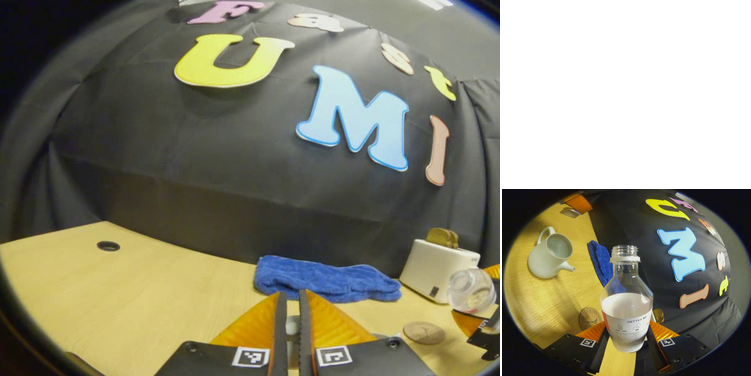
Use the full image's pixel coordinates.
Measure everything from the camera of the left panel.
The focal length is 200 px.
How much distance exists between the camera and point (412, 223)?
1.590ft

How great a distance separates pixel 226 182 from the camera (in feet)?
1.640

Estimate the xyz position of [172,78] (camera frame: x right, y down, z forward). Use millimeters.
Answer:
(-253, -376, 498)

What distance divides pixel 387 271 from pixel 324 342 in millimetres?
623

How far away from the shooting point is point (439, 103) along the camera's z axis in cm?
50.8

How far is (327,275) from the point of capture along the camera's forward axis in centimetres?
39.8

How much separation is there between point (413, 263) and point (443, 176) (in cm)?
40.9

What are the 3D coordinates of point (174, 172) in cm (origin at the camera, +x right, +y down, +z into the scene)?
(-20.0, -5.0, 50.1)

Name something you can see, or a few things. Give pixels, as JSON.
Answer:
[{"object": "teapot lid", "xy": [293, 328]}]

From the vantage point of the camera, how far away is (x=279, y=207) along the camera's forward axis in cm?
49.6

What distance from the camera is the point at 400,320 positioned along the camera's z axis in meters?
0.220

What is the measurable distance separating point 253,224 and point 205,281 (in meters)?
0.207

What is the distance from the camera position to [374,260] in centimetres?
48.3

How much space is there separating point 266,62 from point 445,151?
75.9 cm

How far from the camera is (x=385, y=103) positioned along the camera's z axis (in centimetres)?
50.9
